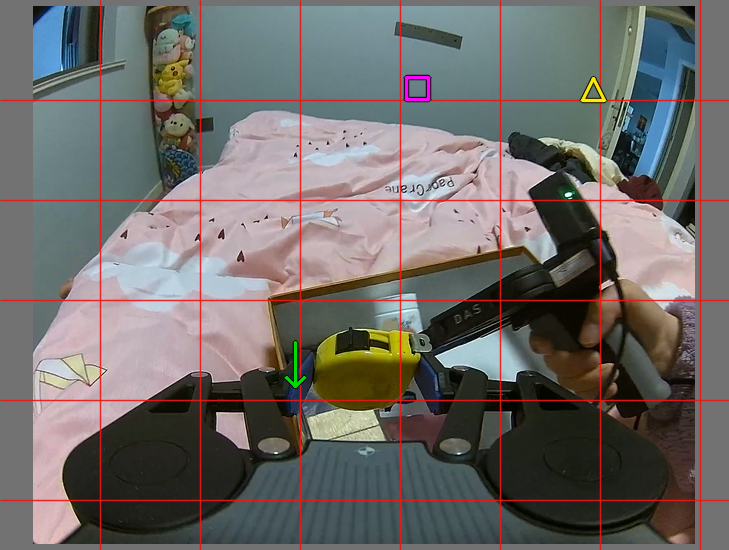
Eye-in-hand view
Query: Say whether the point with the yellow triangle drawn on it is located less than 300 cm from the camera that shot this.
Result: yes
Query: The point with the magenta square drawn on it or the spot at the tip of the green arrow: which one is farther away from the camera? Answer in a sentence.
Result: Of the point with the magenta square drawn on it and the spot at the tip of the green arrow, the one sitting further away is the point with the magenta square drawn on it.
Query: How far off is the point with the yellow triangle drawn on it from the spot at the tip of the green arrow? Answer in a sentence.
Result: From the spot at the tip of the green arrow to the point with the yellow triangle drawn on it it is 263.7 cm.
